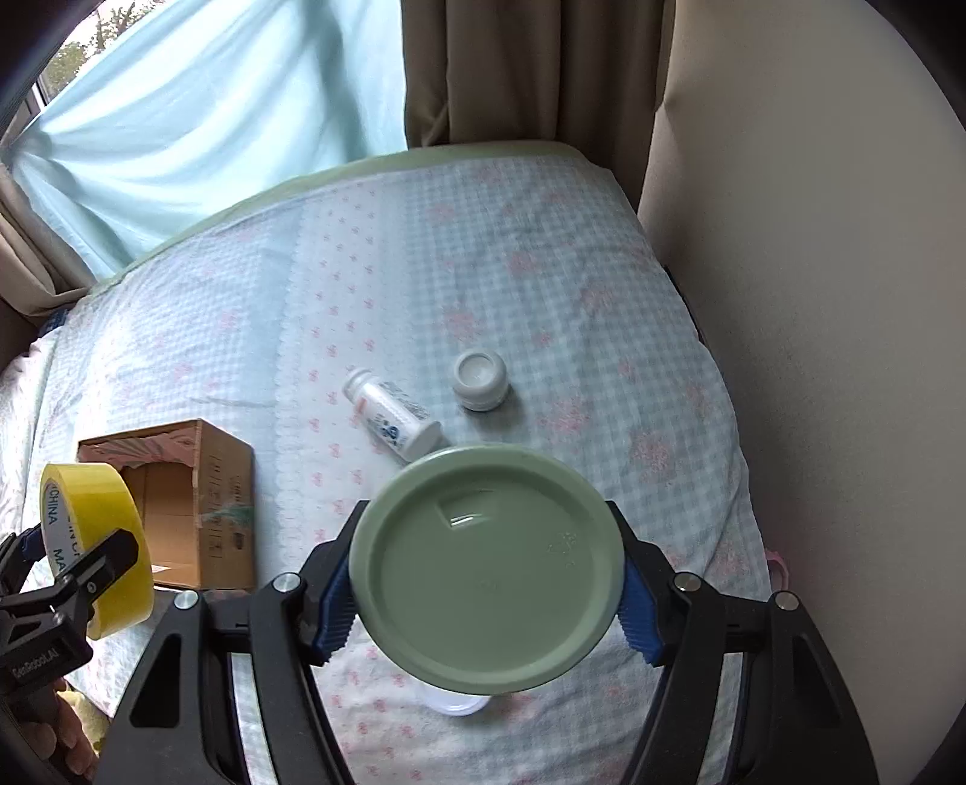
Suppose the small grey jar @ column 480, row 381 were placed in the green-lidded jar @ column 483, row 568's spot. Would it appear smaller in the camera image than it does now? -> no
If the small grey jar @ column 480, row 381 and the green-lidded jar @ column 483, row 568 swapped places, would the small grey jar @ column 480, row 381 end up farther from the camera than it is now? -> no
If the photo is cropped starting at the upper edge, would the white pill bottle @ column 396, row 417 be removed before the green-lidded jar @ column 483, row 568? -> yes
